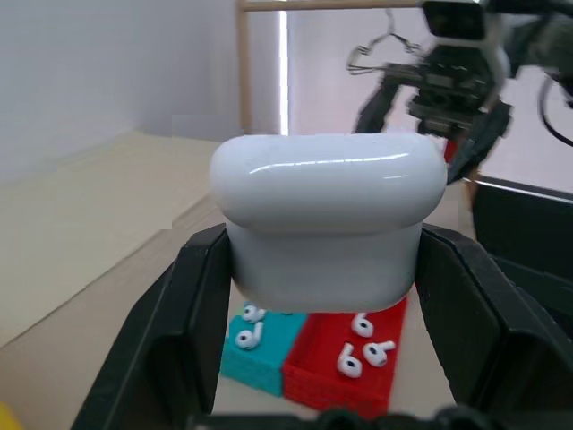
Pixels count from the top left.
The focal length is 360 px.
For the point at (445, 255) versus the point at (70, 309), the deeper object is the point at (70, 309).
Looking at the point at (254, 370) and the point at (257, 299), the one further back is the point at (254, 370).
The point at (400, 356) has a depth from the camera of 27.2cm.
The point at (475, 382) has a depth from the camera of 6.5cm.
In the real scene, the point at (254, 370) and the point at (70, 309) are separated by 19.6cm, point to point.
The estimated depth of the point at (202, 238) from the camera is 8.9cm.
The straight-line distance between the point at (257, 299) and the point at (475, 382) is 5.4cm.
